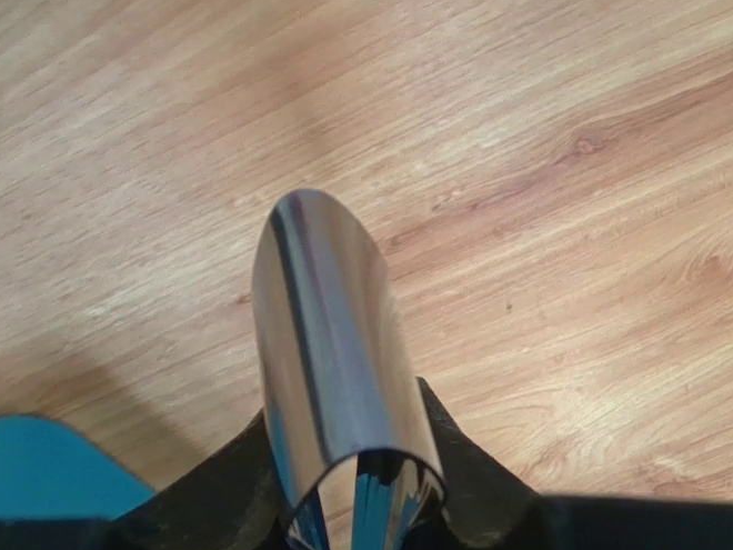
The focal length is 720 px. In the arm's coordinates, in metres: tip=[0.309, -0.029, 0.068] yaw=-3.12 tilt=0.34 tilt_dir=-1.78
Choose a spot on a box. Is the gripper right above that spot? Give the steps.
Box: pixel (1, 472)
Going straight down, the gripper lands at: (335, 265)
Gap right in the image ≈ -0.094 m
Gap up in the image ≈ -0.049 m
Image right, in the arm's axes = (cos(yaw), sin(yaw)) = (cos(-3.12), sin(-3.12)) = (-1.000, -0.022)
Image up, in the arm's axes = (-sin(yaw), cos(yaw)) = (0.022, -1.000)
Move = gap right × image right + gap up × image up = -0.094 × (-1.000, -0.022) + (-0.049) × (0.022, -1.000) = (0.093, 0.051) m
New position = tip + move = (0.309, -0.029) + (0.093, 0.051) = (0.402, 0.022) m
Length of the move = √(0.093² + 0.051²) = 0.106 m
Lined up (within 0.02 m)? 0.106 ≥ 0.02, so no
